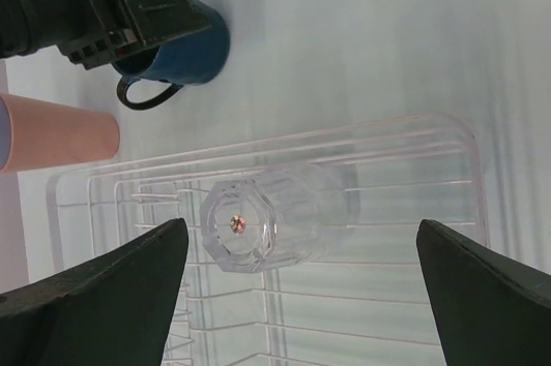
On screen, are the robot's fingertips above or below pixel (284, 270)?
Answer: Above.
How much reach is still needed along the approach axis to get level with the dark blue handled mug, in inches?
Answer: 9.7 inches.
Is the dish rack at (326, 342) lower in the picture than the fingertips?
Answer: Yes.
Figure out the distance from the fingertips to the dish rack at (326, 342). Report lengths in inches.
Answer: 10.0 inches.
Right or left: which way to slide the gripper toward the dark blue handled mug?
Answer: Left.
